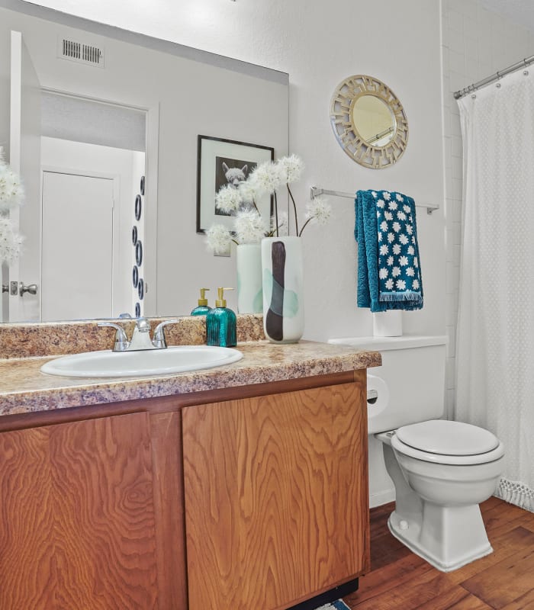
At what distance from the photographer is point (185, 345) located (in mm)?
1395

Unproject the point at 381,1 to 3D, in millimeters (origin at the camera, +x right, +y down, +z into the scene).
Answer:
(531, -1411, 1973)

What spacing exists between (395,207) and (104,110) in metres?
1.20

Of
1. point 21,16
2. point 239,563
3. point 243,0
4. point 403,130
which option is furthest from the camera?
point 403,130

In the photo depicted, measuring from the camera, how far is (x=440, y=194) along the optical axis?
218 centimetres

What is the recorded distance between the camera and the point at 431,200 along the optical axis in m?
2.15

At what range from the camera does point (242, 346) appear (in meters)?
1.43

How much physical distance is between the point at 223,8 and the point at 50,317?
1.28m

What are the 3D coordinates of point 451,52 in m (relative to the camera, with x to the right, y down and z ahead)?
(0.96, -1.31, 2.20)

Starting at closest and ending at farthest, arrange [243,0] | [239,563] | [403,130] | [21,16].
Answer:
1. [239,563]
2. [21,16]
3. [243,0]
4. [403,130]

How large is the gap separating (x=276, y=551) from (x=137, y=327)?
705 millimetres

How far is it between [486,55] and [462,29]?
225 mm

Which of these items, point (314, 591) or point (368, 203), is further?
point (368, 203)

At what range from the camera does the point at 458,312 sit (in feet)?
7.09

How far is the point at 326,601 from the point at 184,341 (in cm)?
87

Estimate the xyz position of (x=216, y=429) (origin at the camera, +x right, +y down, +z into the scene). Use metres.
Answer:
(-0.12, 0.28, 0.97)

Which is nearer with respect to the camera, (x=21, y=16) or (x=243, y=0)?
(x=21, y=16)

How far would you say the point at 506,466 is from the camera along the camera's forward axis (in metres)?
1.94

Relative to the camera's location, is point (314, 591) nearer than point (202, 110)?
Yes

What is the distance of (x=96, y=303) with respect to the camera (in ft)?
4.35

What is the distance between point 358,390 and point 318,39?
1.50 meters

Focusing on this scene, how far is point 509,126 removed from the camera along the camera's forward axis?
6.36 feet

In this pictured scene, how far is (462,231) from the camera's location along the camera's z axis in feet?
7.13
